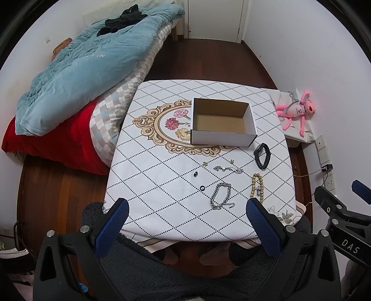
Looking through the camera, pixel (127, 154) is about 39.3 cm away.
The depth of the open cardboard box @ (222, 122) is 43.0 cm.
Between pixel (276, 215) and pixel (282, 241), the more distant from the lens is pixel (276, 215).
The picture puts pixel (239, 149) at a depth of 39.5 cm.
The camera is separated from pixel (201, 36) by 161.4 cm.
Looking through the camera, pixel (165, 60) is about 134.2 cm away.
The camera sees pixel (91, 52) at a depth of 45.8 cm.
